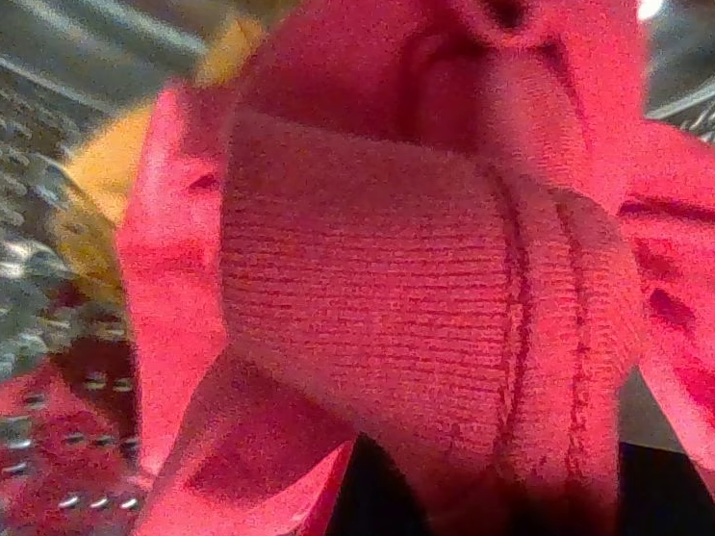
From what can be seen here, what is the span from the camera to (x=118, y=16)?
1.156 ft

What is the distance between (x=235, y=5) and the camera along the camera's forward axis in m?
0.363

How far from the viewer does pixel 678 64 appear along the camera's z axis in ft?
1.170

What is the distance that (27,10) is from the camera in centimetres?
33.5

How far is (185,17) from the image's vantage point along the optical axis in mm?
362
